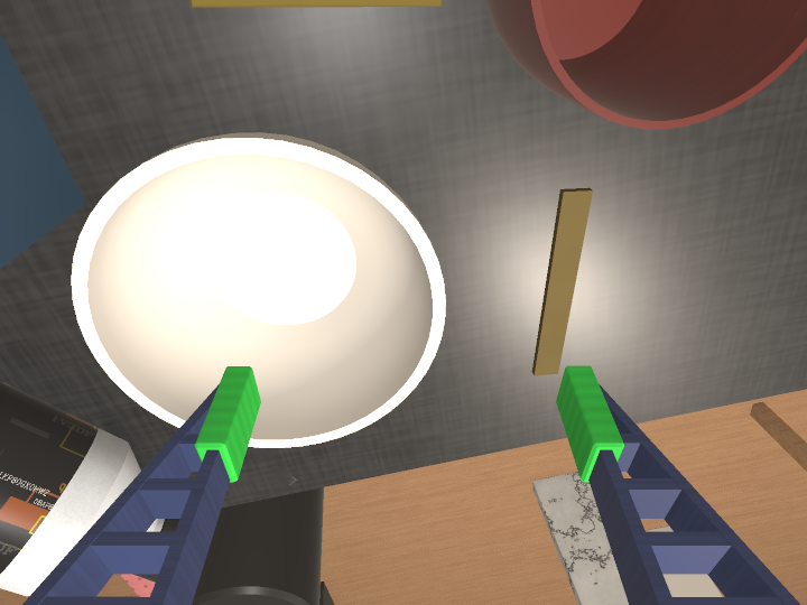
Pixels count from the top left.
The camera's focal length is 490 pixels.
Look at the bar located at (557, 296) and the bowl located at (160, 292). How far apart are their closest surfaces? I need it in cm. 6.4 cm.
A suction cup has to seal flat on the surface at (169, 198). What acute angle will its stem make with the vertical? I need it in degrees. 53 degrees.
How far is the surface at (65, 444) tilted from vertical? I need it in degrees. 2 degrees.
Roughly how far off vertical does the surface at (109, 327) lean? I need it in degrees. 6 degrees.
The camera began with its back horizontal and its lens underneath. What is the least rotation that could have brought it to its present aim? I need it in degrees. 31 degrees.
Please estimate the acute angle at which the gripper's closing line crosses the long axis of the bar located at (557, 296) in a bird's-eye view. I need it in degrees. 89 degrees.
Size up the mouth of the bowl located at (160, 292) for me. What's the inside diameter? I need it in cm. 11.0 cm.
